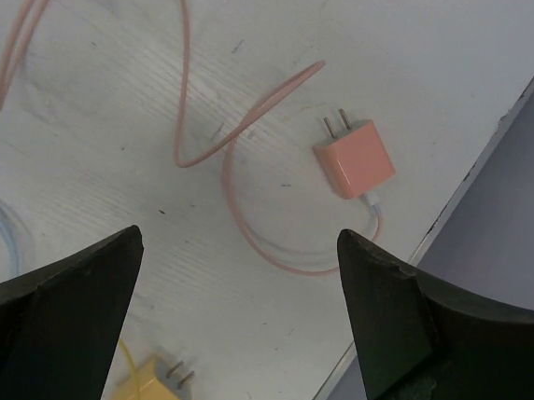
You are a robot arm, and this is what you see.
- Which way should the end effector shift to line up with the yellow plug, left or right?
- Left.
